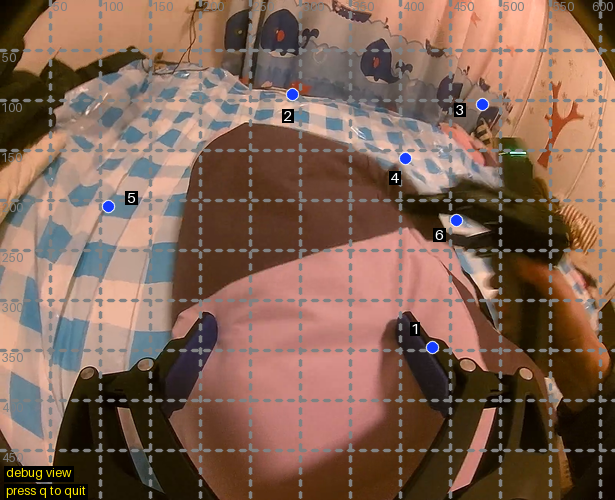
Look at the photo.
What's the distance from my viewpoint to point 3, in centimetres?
90.0 cm
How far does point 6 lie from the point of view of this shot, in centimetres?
44.0 cm
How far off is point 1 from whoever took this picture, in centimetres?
8.2 cm
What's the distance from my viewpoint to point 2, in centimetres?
84.4 cm
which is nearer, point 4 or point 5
Point 5
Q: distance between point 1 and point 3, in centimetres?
157.5 cm
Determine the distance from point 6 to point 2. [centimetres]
81.7 cm
